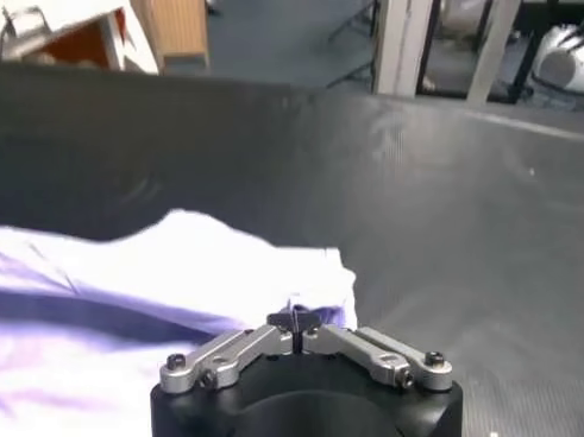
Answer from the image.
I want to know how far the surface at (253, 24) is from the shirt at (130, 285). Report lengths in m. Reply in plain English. The surface at (253, 24) and the shirt at (130, 285) sit about 3.62 meters from each other.
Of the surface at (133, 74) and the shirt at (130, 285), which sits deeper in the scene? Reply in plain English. Comparing how far the surface at (133, 74) and the shirt at (130, 285) are from the camera, the farther is the surface at (133, 74).
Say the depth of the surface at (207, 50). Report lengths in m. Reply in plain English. The surface at (207, 50) is at a depth of 2.62 meters.
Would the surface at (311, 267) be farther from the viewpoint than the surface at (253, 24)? No.
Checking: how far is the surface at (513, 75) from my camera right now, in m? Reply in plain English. Along the camera's viewing axis, the surface at (513, 75) is 2.49 meters out.
